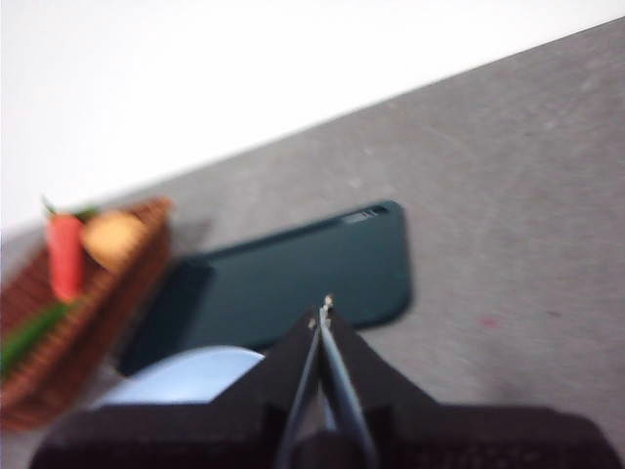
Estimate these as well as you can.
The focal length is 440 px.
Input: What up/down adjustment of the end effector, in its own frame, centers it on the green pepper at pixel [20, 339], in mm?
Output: 180 millimeters down
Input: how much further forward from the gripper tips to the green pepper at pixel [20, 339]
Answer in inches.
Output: 10.2 inches
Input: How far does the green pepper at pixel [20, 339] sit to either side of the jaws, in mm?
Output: 292 millimeters to the left
